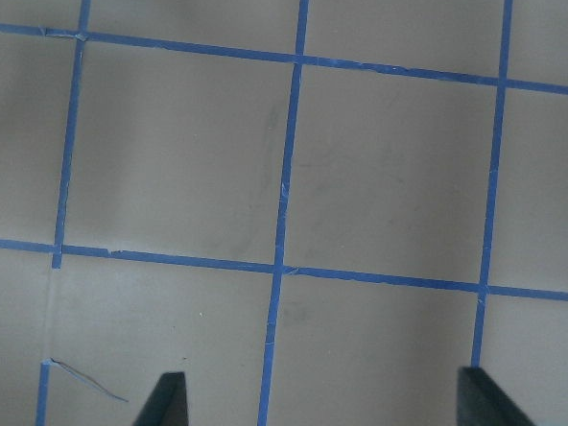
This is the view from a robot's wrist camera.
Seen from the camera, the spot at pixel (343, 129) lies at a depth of 50.8 centimetres.
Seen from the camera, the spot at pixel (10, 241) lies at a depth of 49.4 centimetres.
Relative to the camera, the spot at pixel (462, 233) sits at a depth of 51.2 centimetres.
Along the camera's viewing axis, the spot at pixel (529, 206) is 51.5 centimetres out.
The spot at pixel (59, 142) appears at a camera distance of 49.7 centimetres.
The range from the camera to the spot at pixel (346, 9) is 50.9 centimetres.
